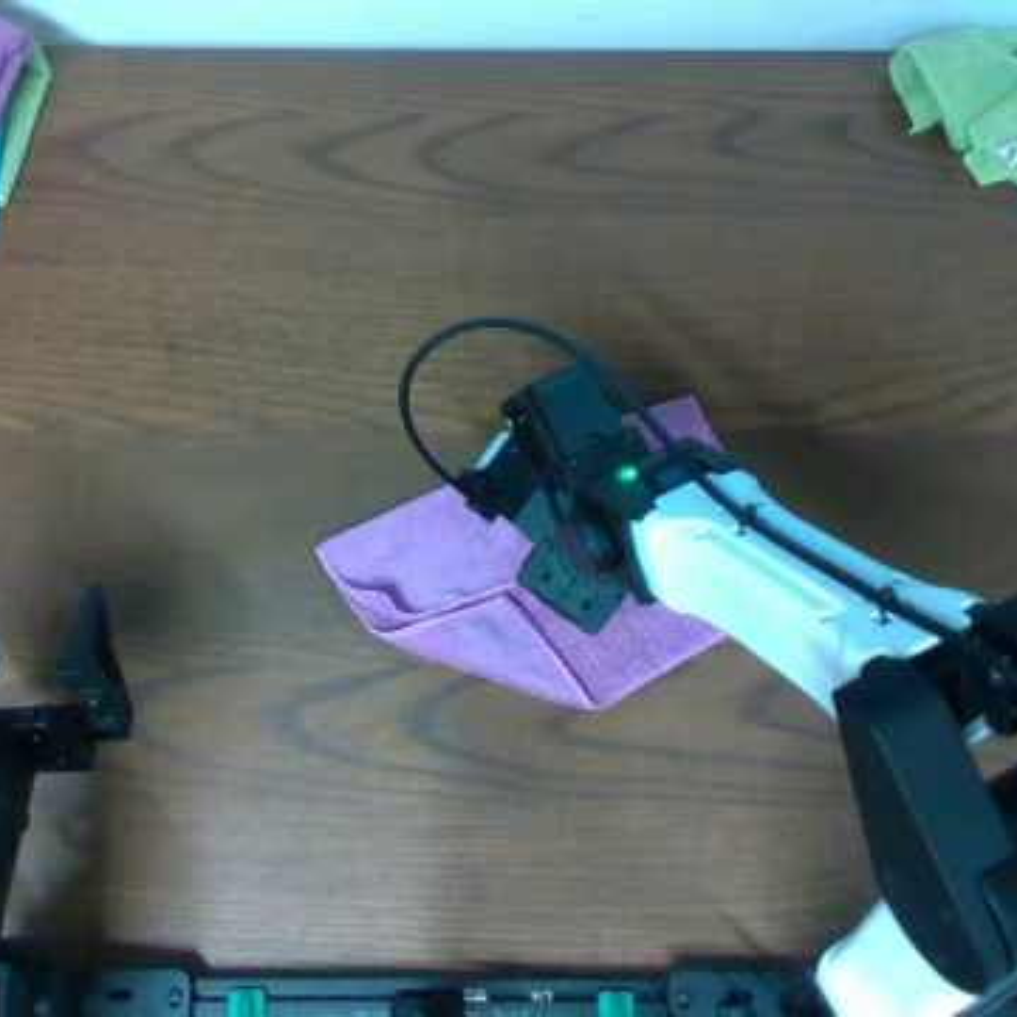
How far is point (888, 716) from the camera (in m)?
0.45
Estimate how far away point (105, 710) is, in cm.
70.3
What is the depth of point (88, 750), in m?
0.72
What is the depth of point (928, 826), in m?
0.45
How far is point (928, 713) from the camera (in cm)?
45.1
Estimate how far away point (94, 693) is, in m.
0.70
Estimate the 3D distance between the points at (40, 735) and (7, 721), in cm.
2.0
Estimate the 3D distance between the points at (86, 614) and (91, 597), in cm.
1.5
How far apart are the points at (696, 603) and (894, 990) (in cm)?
20.1
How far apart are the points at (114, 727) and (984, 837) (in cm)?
45.4
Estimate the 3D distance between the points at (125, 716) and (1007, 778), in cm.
45.0
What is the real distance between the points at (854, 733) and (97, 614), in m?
0.43
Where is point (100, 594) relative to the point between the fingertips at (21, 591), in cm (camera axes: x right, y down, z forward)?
4.9, 0.1, -1.1
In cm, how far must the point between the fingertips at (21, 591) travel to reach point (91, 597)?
5.4
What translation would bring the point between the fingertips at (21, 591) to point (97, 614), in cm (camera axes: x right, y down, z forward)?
5.1, 1.1, -2.5
